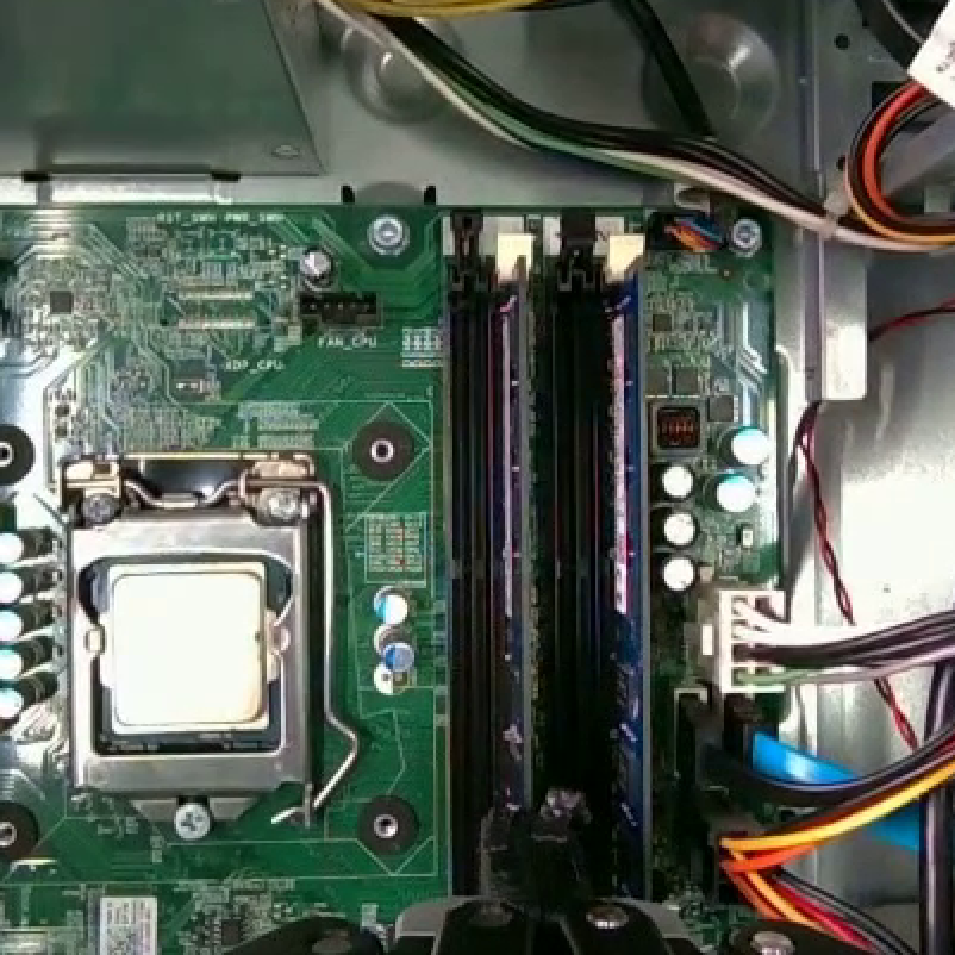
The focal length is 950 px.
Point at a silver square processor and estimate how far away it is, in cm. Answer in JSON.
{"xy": [189, 660], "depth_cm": 18.1}
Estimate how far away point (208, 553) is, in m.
0.182
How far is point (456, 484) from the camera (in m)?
0.187
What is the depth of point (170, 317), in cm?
18.8
